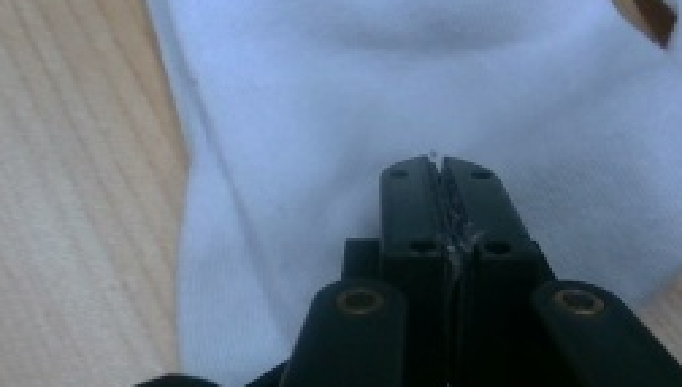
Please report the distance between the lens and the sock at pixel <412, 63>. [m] 0.106 metres
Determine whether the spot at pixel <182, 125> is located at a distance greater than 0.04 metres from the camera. yes
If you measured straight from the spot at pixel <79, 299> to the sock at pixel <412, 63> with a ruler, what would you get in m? 0.074 metres
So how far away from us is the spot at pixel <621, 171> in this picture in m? 0.096 metres
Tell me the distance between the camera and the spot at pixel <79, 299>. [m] 0.111 metres
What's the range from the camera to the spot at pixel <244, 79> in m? 0.097 metres
